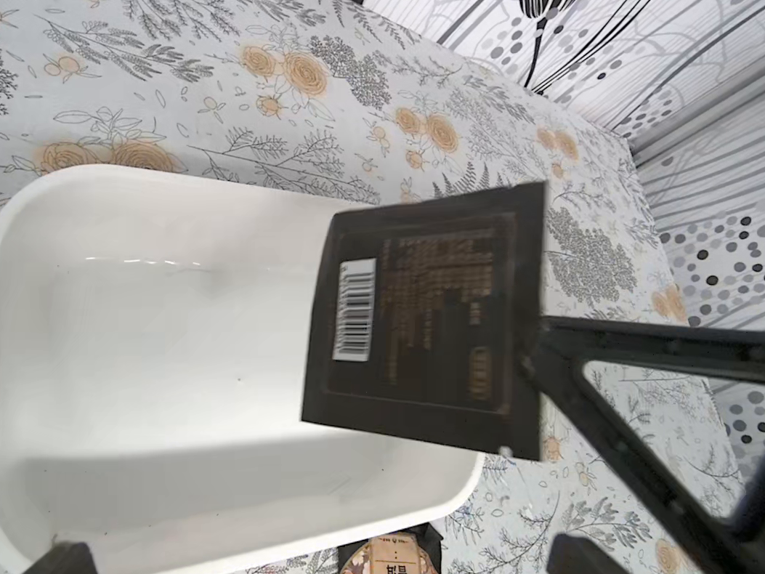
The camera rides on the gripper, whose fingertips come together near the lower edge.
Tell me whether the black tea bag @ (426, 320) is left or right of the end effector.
The black tea bag @ (426, 320)? right.
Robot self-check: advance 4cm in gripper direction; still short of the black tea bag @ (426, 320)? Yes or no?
Yes.
